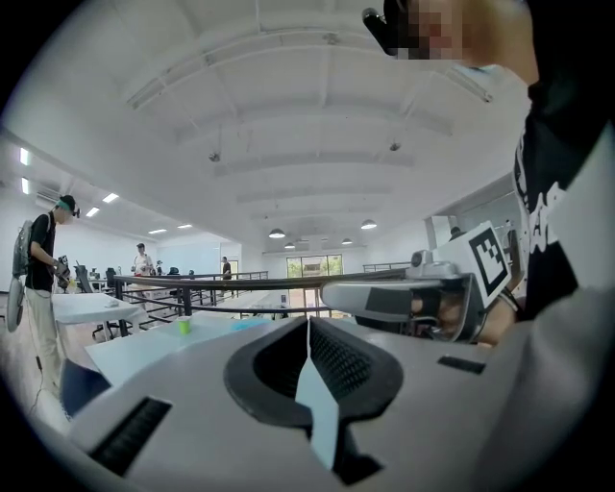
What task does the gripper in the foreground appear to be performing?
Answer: Gripping a thin, pale blue item
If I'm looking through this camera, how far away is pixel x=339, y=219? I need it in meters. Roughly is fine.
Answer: 6.8
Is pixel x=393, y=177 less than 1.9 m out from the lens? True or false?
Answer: False
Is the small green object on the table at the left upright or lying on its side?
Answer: The small green object is standing upright.
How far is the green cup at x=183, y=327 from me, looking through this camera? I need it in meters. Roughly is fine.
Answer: 0.6
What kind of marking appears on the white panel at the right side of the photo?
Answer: The white panel bears a black, square, blocky marker pattern.
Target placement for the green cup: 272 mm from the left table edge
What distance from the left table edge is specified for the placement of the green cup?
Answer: The specified placement distance is 272 mm from the left table edge.
